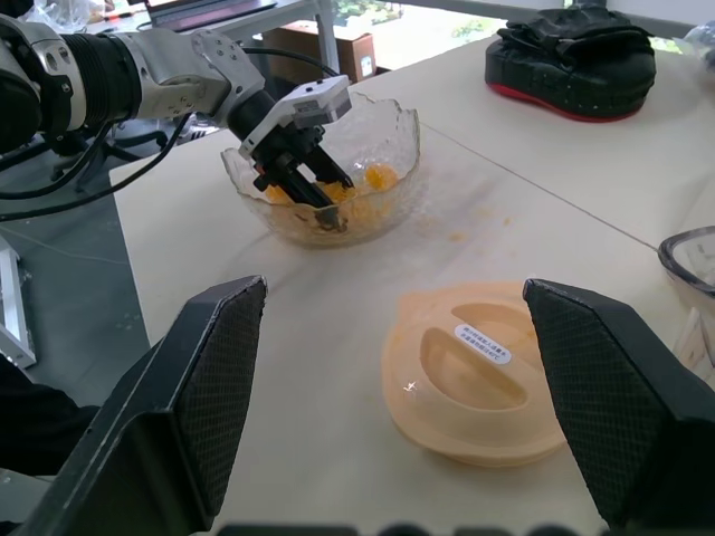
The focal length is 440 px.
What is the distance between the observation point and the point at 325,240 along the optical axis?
0.40m

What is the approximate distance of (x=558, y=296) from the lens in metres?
0.09

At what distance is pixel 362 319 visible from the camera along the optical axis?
13.20 inches

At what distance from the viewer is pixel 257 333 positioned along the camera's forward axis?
96 millimetres

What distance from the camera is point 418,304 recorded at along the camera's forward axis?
32.7cm

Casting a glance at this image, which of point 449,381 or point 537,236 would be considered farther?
point 537,236

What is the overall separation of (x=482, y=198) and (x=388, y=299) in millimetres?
164

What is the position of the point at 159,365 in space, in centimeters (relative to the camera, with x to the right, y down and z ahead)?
(-2.9, 1.4, 6.5)

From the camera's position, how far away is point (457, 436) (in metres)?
0.25

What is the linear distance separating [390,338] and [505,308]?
8.3 centimetres

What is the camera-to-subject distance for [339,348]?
316 millimetres

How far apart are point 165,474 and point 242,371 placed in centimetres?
2.5

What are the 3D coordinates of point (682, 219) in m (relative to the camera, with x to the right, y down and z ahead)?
(0.279, -0.044, 0.377)

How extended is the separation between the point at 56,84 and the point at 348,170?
279mm

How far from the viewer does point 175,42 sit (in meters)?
0.32

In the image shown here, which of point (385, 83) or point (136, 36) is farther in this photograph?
point (385, 83)

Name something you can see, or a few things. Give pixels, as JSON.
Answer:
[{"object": "glass bowl", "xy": [397, 168]}]

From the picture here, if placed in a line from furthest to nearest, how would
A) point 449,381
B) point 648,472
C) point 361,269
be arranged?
point 361,269 > point 449,381 > point 648,472
